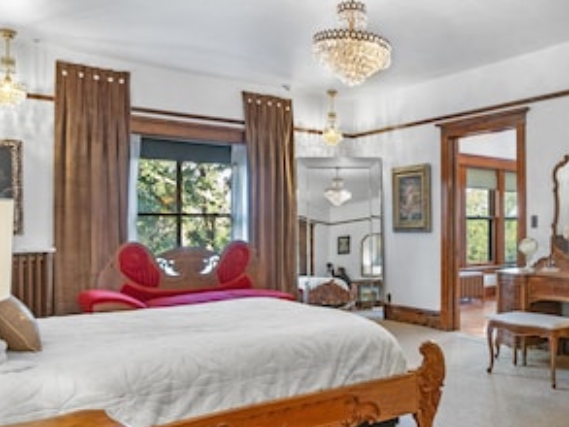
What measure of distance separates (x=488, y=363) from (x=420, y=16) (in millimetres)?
2953

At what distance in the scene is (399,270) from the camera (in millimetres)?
6993

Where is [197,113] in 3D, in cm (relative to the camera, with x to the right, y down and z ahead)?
(-87, -107, 658)

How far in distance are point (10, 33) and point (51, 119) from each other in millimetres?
801

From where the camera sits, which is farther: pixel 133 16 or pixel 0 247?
pixel 133 16

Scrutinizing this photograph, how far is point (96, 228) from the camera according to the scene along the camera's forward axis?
593 cm

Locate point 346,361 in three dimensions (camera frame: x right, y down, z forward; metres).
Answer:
(0.31, 0.71, 2.77)

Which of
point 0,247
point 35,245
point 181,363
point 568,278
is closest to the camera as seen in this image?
point 0,247

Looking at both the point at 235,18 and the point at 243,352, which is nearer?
the point at 243,352

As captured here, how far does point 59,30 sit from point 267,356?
396cm

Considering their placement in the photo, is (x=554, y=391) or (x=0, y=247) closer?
(x=0, y=247)

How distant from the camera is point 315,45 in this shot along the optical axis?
3716 millimetres

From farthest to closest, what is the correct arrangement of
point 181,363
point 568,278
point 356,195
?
point 356,195, point 568,278, point 181,363

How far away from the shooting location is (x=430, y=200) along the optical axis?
647 centimetres

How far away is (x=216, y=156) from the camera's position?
22.3 feet

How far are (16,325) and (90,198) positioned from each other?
11.3 ft

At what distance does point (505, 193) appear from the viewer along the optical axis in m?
9.12

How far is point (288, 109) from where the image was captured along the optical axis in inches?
274

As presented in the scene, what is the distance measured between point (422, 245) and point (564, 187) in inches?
81.7

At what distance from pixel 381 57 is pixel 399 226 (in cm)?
358

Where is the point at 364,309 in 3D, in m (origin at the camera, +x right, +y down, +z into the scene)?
(1.03, 1.21, 7.19)

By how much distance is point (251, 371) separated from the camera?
2578mm

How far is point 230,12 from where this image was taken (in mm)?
4678
